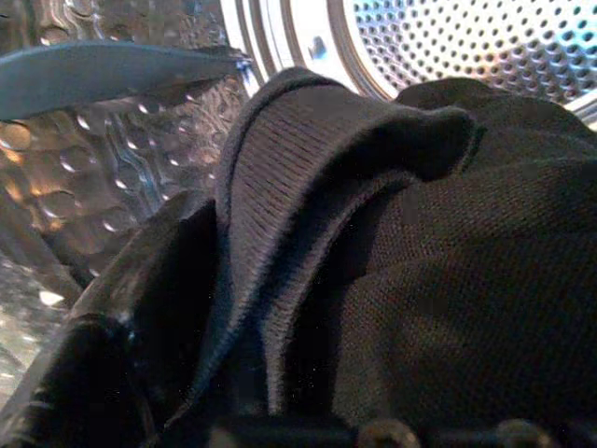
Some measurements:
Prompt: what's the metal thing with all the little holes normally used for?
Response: washing or drying clothes

Prompt: 50cm — is the grey drum paddle at (112,69) closer than that to the camera? Return JSON.
Response: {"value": true}

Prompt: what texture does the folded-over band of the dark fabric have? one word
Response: ribbed

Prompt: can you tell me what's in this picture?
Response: a close-up of dark knit clothing with a ribbed edge inside a shiny metal drum, with a black gripper at the edge of the view.

Prompt: Depth-wise, which is further back, point (58,22) or point (246,273)? Return JSON.
Response: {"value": "point (58,22)"}

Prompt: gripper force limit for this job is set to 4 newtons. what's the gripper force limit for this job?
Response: the gripper force limit is 4 newtons.

Prompt: Estimate how far from the lens the washing machine drum at (447,47) is. I need it in centimetres. Return JSON.
Response: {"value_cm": 42.7}

